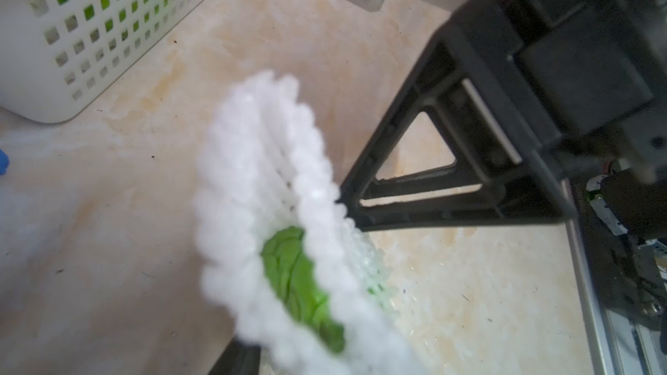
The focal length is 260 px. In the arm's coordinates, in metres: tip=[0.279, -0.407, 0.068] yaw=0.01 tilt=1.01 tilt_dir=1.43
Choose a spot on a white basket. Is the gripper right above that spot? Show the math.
White basket: at (48, 27)
Where the gripper would land: (285, 334)
Error right in the image ≈ -0.121 m
Error up in the image ≈ 0.108 m
Image right, in the arm's axes = (cos(yaw), sin(yaw)) = (cos(0.01), sin(0.01)) = (1.000, 0.010)
Image up, in the arm's axes = (-sin(yaw), cos(yaw)) = (-0.010, 1.000)
Move = error right × image right + error up × image up = -0.121 × (1.000, 0.010) + 0.108 × (-0.010, 1.000) = (-0.122, 0.107) m
Target = tip + move = (0.279, -0.407) + (-0.122, 0.107) = (0.157, -0.300) m
Length of the move = √((-0.122)² + 0.107²) = 0.162 m
Lined up (within 0.02 m)? 0.162 ≥ 0.02, so no
